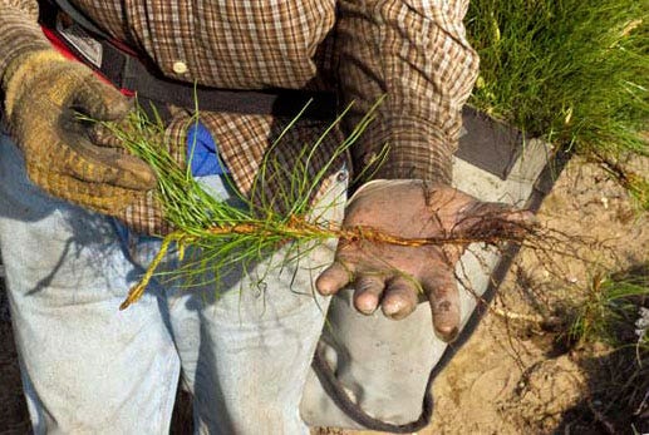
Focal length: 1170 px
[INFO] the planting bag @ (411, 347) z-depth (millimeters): 1245
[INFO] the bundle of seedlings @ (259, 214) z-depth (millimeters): 1063
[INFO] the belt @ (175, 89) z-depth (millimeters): 1051
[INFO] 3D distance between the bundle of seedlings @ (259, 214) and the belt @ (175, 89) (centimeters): 13.5
